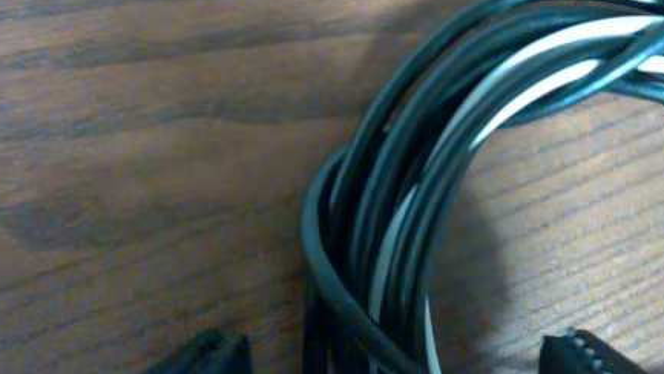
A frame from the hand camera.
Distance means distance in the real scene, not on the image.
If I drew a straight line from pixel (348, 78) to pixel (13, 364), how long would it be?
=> approximately 8.4 cm
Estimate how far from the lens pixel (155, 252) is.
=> approximately 10.3 cm
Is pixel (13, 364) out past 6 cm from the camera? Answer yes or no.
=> yes
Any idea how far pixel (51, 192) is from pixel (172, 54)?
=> approximately 3.5 cm
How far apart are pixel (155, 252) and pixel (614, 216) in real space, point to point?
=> approximately 10.4 cm
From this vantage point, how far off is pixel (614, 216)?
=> approximately 11.5 cm
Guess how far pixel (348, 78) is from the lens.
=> approximately 11.0 cm
